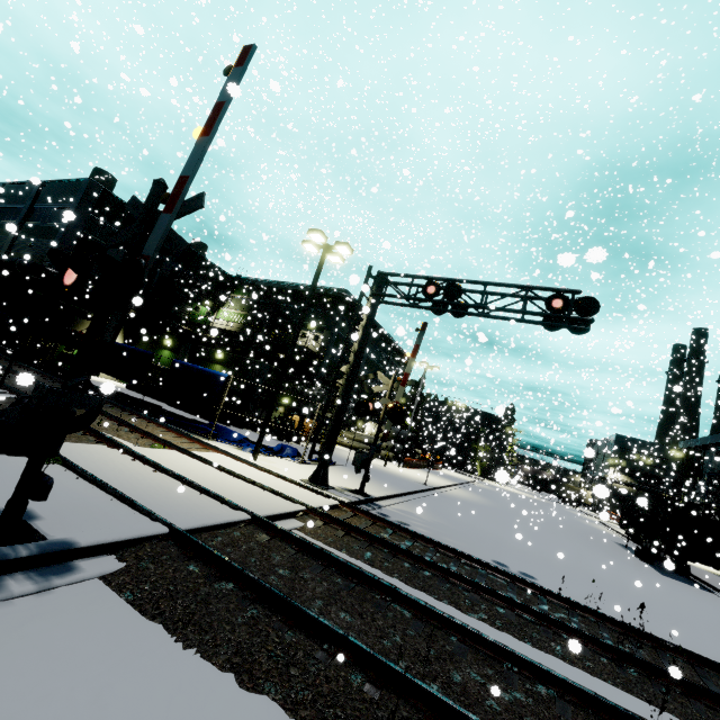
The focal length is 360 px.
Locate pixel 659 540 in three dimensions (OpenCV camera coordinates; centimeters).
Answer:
(1737, 1046, 2086)

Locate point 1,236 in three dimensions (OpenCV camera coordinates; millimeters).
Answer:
(-32690, -11239, 32844)

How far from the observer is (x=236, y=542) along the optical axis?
670 cm

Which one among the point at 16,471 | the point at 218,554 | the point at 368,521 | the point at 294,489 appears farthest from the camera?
the point at 294,489

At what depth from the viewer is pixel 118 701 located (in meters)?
3.11

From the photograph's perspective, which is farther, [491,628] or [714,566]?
[714,566]

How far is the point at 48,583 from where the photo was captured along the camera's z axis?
419 cm

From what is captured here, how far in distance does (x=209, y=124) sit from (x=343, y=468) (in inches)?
715

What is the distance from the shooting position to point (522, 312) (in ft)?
39.5

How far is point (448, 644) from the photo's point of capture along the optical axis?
552cm

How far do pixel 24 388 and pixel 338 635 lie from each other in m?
17.6

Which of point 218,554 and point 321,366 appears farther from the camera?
point 321,366

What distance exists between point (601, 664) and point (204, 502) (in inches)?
325

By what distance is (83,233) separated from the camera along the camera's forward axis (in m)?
29.3

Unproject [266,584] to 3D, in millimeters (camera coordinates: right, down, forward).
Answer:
(-1326, 3168, 5082)

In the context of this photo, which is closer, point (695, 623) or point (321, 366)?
point (695, 623)

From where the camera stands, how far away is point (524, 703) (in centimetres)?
468

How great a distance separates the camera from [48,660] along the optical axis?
328cm

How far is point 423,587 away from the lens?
24.9ft

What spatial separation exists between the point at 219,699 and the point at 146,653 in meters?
0.93

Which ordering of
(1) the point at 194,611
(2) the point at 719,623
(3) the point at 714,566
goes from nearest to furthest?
(1) the point at 194,611, (2) the point at 719,623, (3) the point at 714,566

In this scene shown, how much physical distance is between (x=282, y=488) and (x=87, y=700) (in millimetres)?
8429

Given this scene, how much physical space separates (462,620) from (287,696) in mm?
4284
